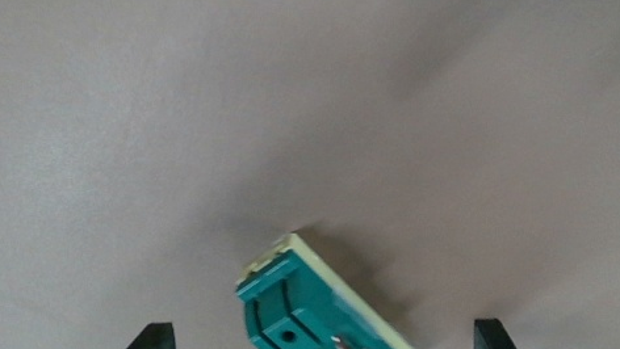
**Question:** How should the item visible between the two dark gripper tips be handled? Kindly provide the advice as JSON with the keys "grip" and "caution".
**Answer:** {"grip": "Align the gripper with the item's slanted orientation and grasp it firmly but gently by its opposite sides.", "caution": "Bring the whole item into view before grasping, as part of it lies outside the image."}

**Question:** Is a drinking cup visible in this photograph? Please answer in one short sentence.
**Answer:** No, there is no drinking cup visible.

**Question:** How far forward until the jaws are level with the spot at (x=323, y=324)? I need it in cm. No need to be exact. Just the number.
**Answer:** 10

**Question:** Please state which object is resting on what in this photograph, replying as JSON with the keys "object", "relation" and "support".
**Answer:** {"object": "teal item with a pale yellow edge", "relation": "on", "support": "plain greyish surface"}

